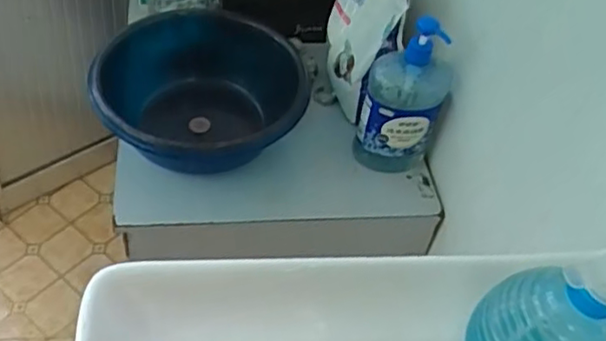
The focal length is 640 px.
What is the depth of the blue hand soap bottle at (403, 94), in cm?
97.2
